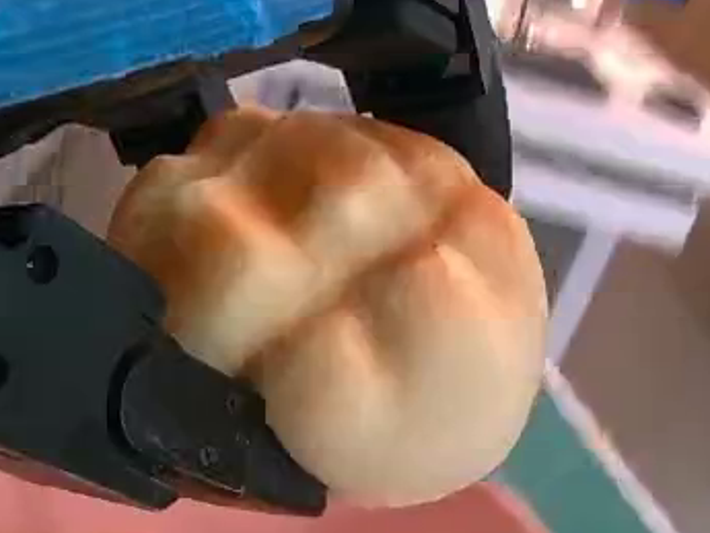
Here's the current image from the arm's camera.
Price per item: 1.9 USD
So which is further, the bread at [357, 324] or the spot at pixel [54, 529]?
The spot at pixel [54, 529].
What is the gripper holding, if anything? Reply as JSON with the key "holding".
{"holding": "bread roll"}
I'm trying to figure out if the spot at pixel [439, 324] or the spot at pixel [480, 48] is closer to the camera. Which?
The spot at pixel [439, 324].
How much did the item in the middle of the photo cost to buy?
Can't tell from the photo
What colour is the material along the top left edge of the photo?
Bright blue
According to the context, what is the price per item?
1.9 USD
